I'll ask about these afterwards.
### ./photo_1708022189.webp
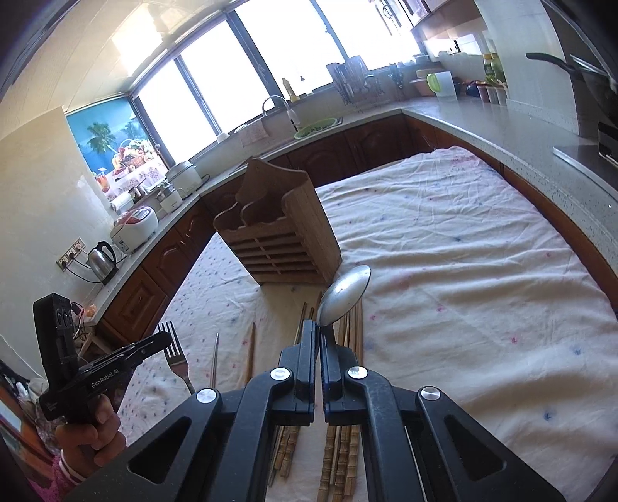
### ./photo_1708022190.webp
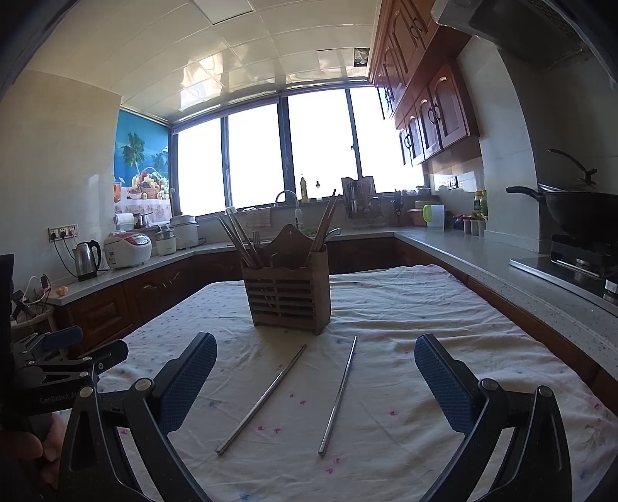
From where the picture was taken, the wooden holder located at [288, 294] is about 15.6 in away.
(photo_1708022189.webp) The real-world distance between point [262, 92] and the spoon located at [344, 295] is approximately 84.7 in.
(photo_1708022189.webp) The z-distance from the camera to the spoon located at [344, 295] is 4.6 in.
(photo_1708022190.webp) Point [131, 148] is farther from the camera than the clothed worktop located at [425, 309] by 43.2 in.
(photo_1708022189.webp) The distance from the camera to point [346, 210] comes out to 18.4 in.
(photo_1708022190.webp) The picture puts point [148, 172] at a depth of 71.2 in.
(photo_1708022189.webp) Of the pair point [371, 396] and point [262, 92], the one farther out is point [262, 92].
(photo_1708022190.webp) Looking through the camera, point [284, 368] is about 11.6 in away.
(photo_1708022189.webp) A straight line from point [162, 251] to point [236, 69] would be 65.2 in long.
